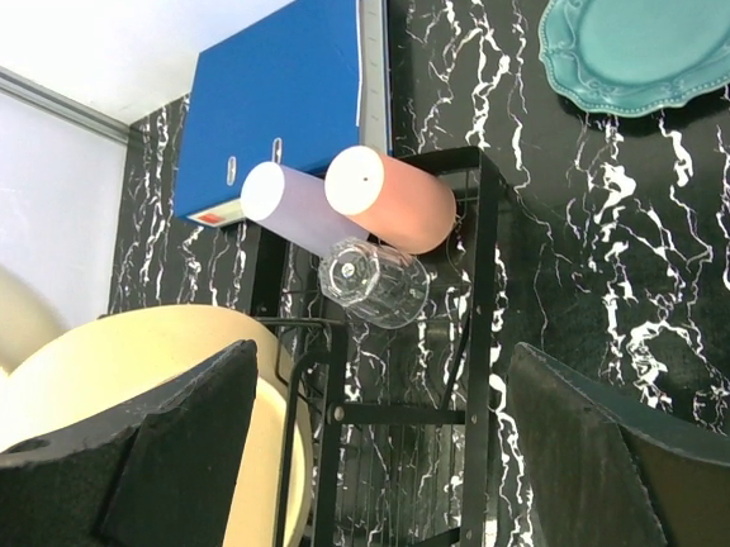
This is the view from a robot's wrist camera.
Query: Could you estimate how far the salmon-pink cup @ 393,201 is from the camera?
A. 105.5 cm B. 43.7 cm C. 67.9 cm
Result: B
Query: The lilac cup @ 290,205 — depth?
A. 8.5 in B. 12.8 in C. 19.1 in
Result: C
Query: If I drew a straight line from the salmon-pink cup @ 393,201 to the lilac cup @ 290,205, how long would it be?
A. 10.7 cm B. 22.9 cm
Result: A
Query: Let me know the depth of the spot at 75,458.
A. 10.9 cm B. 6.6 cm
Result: B
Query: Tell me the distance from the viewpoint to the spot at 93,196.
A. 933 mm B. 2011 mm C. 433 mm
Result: A
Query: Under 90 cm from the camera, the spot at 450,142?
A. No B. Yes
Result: B
